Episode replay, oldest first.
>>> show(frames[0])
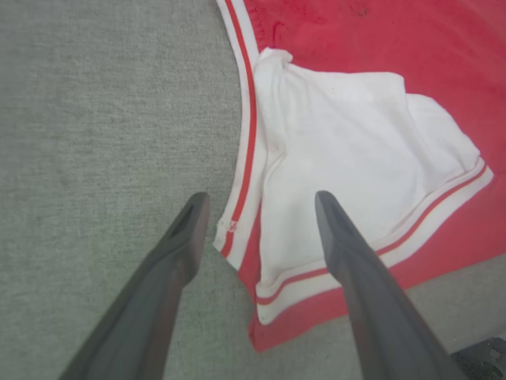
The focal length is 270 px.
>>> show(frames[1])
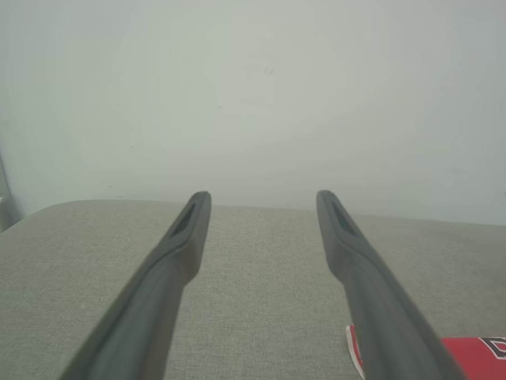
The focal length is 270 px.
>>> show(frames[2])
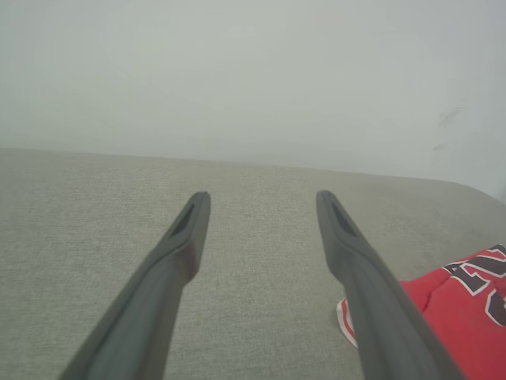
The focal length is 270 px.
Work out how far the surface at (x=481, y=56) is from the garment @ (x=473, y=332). Roughly 0.73 metres
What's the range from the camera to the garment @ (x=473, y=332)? Roughly 0.23 metres
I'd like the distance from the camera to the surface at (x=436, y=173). Roughly 0.80 metres
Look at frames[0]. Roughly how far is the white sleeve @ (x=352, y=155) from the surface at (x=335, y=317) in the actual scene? Roughly 0.09 metres
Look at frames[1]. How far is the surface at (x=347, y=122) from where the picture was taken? Roughly 0.64 metres
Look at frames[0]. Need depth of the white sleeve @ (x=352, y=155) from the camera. Roughly 0.14 metres
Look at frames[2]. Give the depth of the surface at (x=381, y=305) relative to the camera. Roughly 0.06 metres
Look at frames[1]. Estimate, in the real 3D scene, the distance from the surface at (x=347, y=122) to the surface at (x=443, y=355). Roughly 0.65 metres
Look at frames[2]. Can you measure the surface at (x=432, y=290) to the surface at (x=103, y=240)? Roughly 0.32 metres
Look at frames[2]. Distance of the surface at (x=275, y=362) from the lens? Roughly 0.19 metres
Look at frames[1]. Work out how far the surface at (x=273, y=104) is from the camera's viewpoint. Roughly 0.63 metres
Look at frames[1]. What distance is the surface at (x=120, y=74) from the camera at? Roughly 0.61 metres
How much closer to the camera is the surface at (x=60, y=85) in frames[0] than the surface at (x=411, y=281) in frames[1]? 0.21 metres
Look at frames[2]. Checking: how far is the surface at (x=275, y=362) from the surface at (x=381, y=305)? Roughly 0.16 metres
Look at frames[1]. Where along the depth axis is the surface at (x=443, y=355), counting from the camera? Roughly 0.05 metres
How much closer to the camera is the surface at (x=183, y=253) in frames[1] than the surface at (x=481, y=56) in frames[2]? 0.54 metres
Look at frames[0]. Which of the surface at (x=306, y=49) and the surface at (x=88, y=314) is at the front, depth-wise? The surface at (x=88, y=314)
